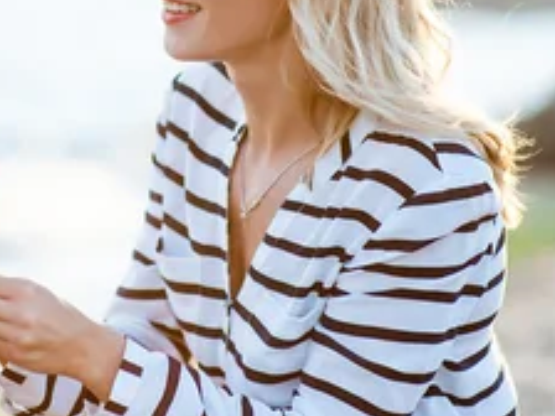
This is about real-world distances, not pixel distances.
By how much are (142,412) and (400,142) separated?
23.0 inches

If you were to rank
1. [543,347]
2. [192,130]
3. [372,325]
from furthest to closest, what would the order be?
1. [543,347]
2. [192,130]
3. [372,325]

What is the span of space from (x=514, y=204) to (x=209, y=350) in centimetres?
58

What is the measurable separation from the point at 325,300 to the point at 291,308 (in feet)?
0.18

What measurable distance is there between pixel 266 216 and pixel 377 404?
44cm

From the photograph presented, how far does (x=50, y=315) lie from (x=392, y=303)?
53cm

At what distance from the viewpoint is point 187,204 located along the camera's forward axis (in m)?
3.11

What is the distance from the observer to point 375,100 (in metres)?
2.71

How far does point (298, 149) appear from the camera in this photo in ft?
9.66

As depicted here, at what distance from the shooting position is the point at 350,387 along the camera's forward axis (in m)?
2.66

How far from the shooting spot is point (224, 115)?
3.17 metres

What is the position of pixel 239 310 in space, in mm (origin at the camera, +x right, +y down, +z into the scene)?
(-64, 169, 2848)

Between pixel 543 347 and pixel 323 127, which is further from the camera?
pixel 543 347

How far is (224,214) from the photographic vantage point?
299 centimetres

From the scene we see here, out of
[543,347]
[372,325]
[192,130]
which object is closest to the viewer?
[372,325]

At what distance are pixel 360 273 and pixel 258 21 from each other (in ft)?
1.57

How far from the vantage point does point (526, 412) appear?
6.58m

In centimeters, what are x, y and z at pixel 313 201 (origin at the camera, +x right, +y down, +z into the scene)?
(6, -1, 275)

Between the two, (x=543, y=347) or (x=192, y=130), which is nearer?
(x=192, y=130)

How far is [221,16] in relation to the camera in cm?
286

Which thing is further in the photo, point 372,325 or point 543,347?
point 543,347

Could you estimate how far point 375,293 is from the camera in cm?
267

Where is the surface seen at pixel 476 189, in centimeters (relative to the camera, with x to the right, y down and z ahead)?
(31, -3, 270)
